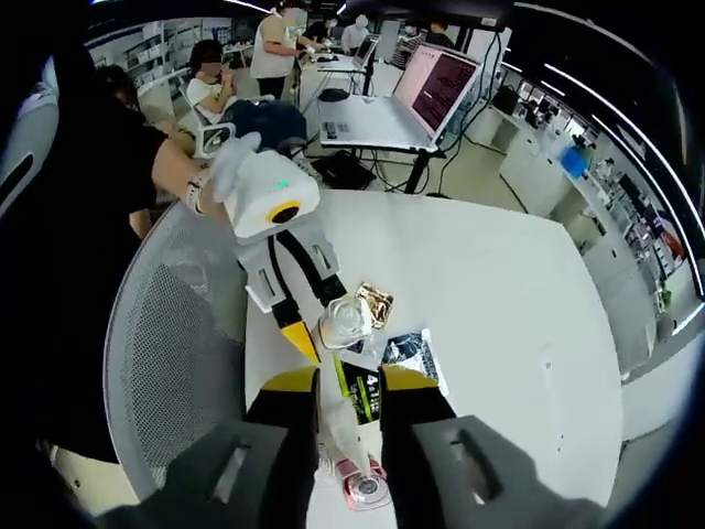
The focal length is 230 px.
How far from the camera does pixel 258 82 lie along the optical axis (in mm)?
1497

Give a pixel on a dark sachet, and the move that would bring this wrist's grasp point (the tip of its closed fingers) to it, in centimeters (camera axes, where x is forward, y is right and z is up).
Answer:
(412, 353), offset (20.2, 8.4, -8.3)

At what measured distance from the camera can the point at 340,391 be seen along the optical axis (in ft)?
0.938

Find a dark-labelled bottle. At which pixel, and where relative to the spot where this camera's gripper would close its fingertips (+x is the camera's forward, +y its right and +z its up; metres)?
(359,395), offset (0.157, 0.001, -0.126)

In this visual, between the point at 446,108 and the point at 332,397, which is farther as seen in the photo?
the point at 446,108

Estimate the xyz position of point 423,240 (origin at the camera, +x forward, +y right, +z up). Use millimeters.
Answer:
(470, 152, 47)

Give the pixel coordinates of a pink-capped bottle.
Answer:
(361, 481)

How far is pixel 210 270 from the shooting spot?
0.963 ft

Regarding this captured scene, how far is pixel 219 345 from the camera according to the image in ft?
0.925

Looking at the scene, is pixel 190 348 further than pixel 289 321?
Yes

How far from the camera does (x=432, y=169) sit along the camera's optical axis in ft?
6.698

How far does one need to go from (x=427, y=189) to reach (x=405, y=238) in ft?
5.221

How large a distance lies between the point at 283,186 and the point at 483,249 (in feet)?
1.631

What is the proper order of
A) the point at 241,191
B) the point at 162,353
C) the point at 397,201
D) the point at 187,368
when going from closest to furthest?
the point at 241,191 → the point at 162,353 → the point at 187,368 → the point at 397,201

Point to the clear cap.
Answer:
[347, 320]

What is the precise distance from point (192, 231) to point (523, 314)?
2.083 feet

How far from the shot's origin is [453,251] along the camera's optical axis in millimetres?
467

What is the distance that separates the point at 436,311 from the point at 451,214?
11.01 inches

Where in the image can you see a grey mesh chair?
[176,353]

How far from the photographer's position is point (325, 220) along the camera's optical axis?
0.458m

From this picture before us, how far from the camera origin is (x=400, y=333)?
0.349 metres

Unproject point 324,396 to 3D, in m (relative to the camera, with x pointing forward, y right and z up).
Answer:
(0.280, -0.036, -0.182)
